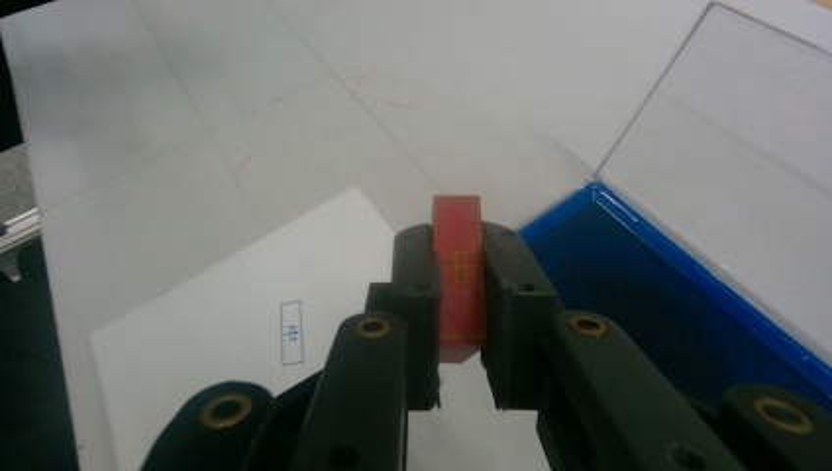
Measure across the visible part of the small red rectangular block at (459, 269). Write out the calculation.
True size ≈ 3.9 cm
Edges: (455, 196), (464, 360)
Size in the image = sqrt((464 - 455)^2 + (360 - 196)^2) = 164 px
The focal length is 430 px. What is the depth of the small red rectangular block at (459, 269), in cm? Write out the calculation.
Distance from the camera = focal length * true size / size in the image = 430 * 3.9 / 164 = 10.2 cm
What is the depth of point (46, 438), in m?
0.200
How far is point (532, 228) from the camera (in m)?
0.195
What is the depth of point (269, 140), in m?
0.264
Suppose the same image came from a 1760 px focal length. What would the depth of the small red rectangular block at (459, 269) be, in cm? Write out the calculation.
Distance from the camera = focal length * true size / size in the image = 1760 * 3.9 / 164 = 41.9 cm
